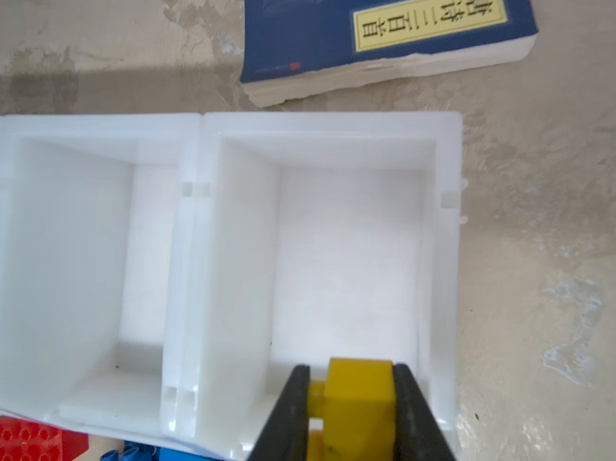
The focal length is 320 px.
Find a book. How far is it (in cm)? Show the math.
Pixel: (376, 4)
Edge pixels: (245, 16), (533, 16)
Size in the image = 533 - 245 = 288 px
Actual size ≈ 19.0 cm
Depth = focal length × actual size / size in the image = 320 × 19.0 / 288 = 21.1 cm
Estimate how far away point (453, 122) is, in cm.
13.4
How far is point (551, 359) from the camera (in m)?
0.191
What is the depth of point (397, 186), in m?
0.212
